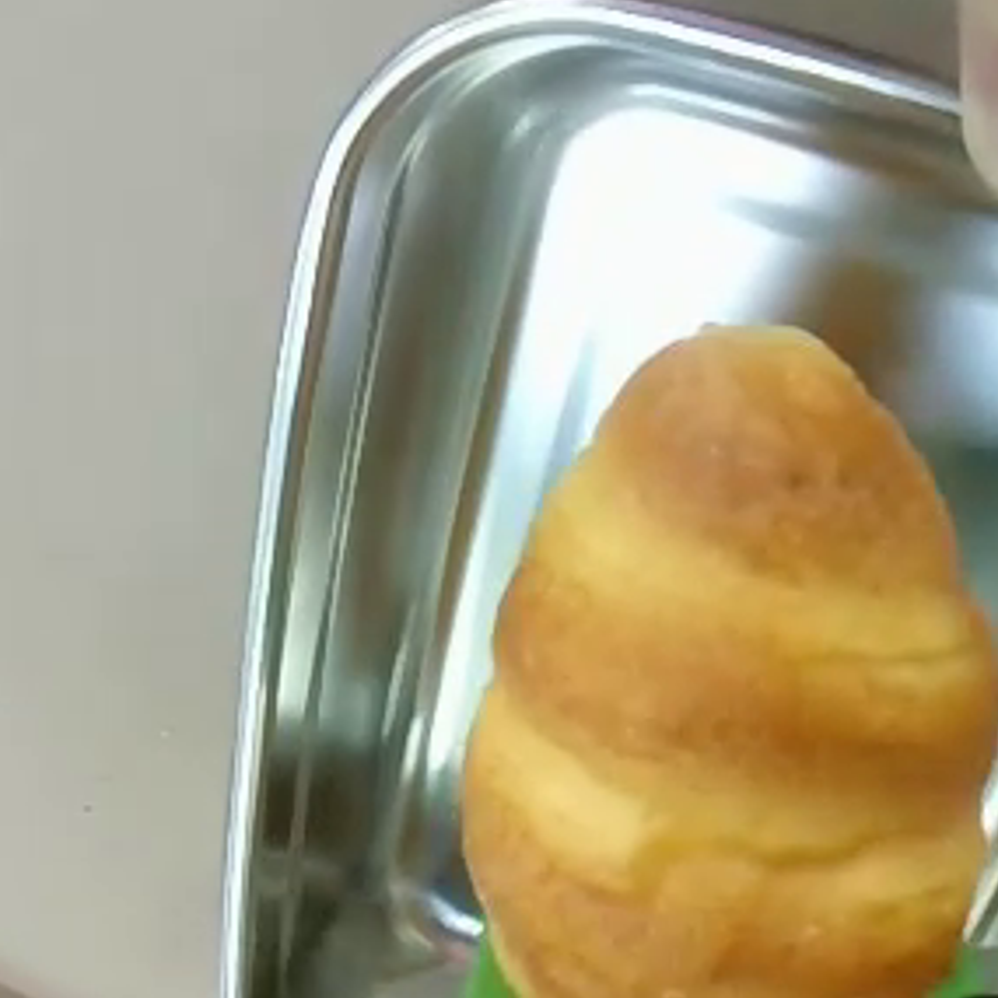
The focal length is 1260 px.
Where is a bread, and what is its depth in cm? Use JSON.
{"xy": [733, 737], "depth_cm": 9.8}
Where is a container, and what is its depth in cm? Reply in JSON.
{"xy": [348, 313], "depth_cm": 13.7}
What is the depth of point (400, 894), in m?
0.23
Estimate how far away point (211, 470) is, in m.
0.21
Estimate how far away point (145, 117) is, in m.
0.18
